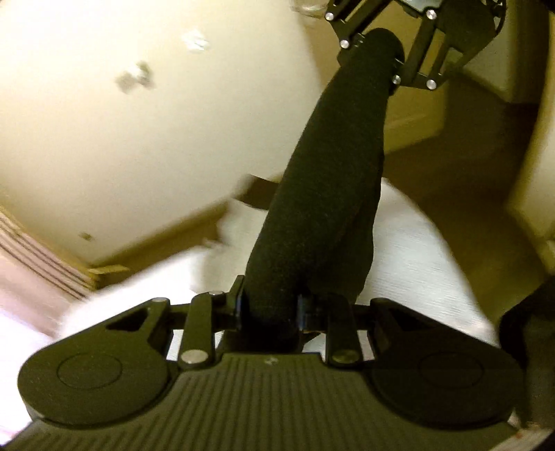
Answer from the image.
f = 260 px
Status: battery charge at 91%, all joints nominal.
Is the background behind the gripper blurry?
Yes, the background is blurry.

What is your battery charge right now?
My battery charge is at 91%.

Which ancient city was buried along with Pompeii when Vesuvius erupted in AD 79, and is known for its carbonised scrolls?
Herculaneum

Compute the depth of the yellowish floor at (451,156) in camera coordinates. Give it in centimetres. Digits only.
136.0

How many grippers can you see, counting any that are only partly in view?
You can see two grippers.

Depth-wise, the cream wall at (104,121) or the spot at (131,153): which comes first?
cream wall at (104,121)

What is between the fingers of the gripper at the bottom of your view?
A piece of dark cloth

